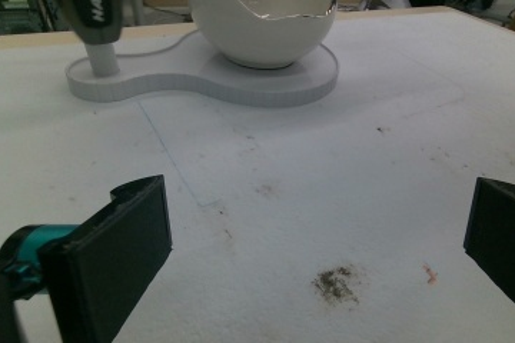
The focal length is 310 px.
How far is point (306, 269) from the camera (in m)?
0.164
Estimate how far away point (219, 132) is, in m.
0.244
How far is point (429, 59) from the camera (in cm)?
44.5
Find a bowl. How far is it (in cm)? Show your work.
Position in the image: (262, 36)
Edges: (203, 34), (325, 34)
Span in pixels = 325 - 203 = 122 px
Physical span ~ 10.8 cm
Distance from the camera = focal length * physical span / span in pixels = 310 * 10.8 / 122 = 27.4 cm
